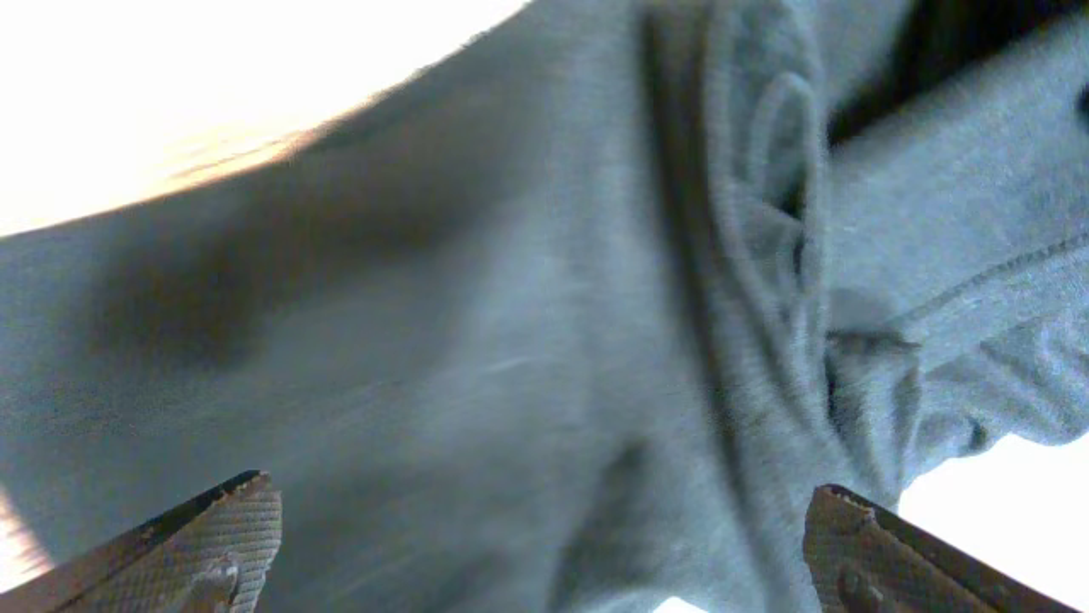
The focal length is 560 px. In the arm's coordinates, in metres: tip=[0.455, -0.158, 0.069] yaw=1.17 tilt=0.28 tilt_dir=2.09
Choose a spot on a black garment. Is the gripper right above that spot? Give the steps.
Black garment: at (572, 317)
Going straight down, the gripper lands at: (500, 361)
Error right in the picture ~ 0.023 m
Error up in the picture ~ 0.013 m
Picture right, in the arm's axes = (cos(yaw), sin(yaw)) = (cos(1.17), sin(1.17)) = (0.390, 0.921)
Picture up, in the arm's axes = (-sin(yaw), cos(yaw)) = (-0.921, 0.390)
Move = error right * picture right + error up * picture up = 0.023 * (0.390, 0.921) + 0.013 * (-0.921, 0.390) = (-0.003, 0.026) m
Target = tip + move = (0.455, -0.158) + (-0.003, 0.026) = (0.452, -0.132) m
Length of the move = sqrt((-0.003)**2 + 0.026**2) = 0.026 m
Lined up (within 0.02 m)? 0.026 >= 0.02, so no
